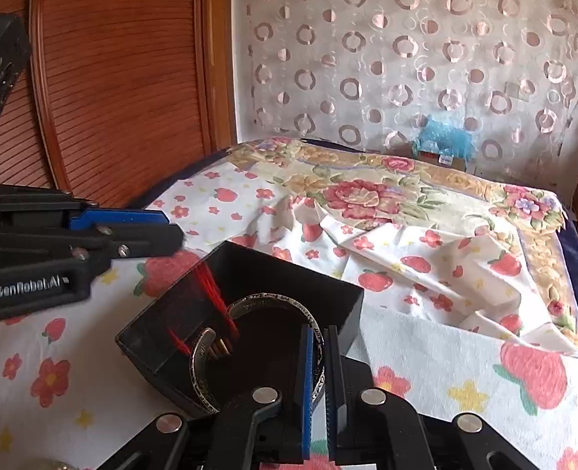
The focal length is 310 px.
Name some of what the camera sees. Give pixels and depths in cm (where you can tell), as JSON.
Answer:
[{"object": "black box", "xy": [350, 307]}, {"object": "bed", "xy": [545, 402], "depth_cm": 15.3}, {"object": "bangle", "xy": [265, 347]}]

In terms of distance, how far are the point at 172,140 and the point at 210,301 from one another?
41.20 inches

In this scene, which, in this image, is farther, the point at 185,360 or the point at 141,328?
the point at 185,360

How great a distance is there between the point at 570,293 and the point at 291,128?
1.965m

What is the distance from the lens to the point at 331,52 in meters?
1.712

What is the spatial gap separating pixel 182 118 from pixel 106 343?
109.5 cm

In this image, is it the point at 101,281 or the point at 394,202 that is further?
the point at 394,202

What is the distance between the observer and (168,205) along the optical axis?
2.829ft

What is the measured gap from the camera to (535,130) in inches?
52.08

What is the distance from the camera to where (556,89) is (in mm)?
1120

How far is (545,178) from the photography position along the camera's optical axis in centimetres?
141.5

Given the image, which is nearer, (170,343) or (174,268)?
(170,343)

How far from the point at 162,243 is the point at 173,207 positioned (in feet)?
2.517

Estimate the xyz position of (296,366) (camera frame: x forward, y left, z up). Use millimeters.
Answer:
(93, -2, -42)

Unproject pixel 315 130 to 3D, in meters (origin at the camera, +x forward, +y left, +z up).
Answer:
(2.061, -0.175, 0.734)

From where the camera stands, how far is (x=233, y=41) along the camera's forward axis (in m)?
1.918

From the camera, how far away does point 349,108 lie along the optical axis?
187.3 cm

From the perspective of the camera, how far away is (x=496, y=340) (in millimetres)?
214
